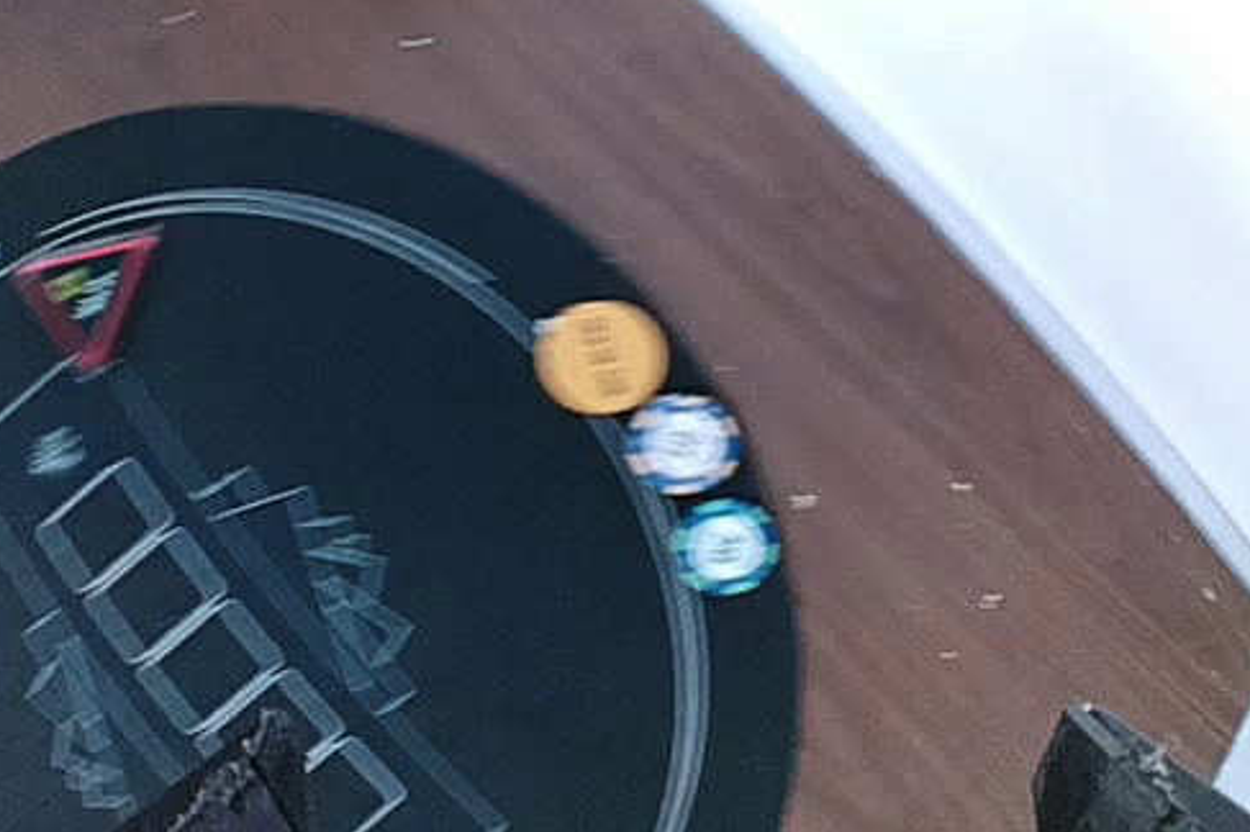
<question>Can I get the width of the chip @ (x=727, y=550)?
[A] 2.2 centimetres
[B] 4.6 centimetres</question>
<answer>[B] 4.6 centimetres</answer>
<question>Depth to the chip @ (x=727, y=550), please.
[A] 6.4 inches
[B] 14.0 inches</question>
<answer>[B] 14.0 inches</answer>
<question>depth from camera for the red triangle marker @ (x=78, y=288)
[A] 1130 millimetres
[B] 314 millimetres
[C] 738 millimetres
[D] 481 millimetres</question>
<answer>[B] 314 millimetres</answer>
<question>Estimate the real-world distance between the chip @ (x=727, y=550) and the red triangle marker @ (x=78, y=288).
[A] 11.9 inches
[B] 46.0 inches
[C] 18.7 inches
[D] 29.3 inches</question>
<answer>[A] 11.9 inches</answer>
